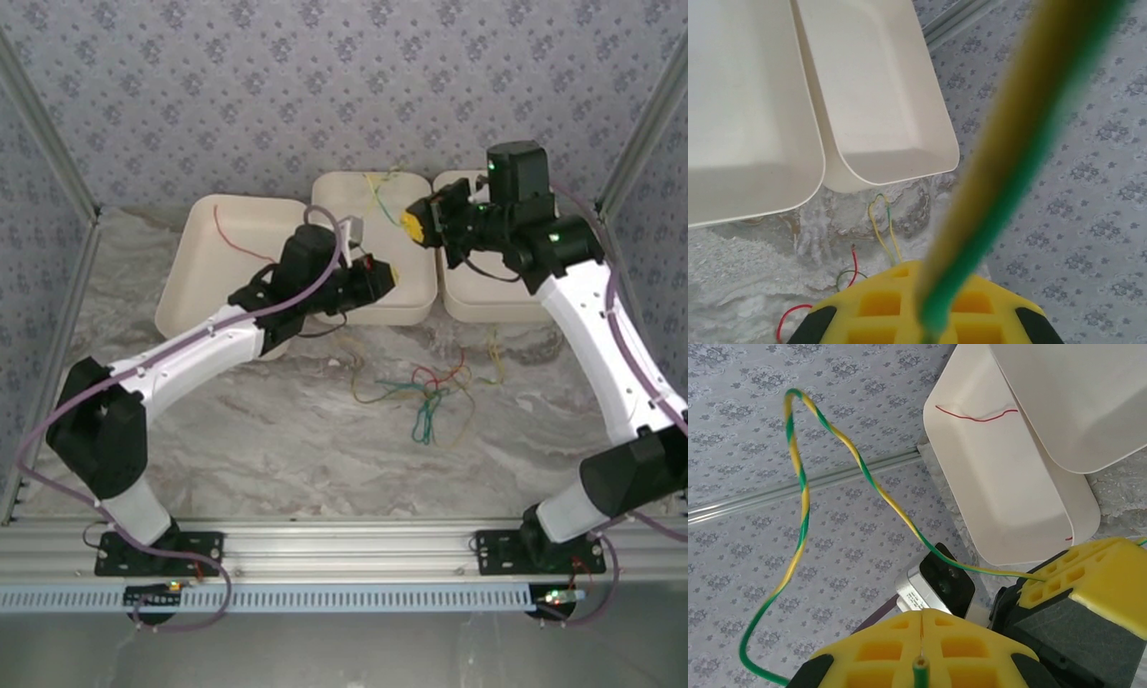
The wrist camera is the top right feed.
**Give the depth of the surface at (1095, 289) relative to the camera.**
Around 55.1 cm

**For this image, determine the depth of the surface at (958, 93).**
Around 68.4 cm

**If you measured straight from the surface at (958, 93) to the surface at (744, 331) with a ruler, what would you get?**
Around 60.1 cm

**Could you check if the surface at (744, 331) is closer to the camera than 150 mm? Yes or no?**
No

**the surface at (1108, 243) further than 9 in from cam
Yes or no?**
Yes

